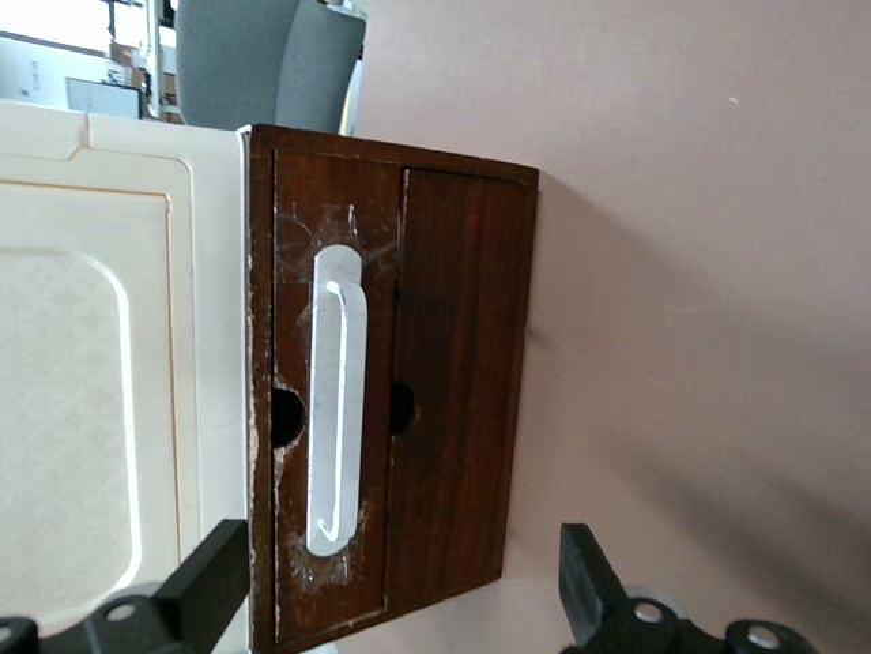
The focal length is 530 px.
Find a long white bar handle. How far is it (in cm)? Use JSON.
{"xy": [340, 314], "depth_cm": 32.2}
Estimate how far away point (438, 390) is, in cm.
38.1
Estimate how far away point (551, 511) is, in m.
0.40
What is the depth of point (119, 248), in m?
0.27
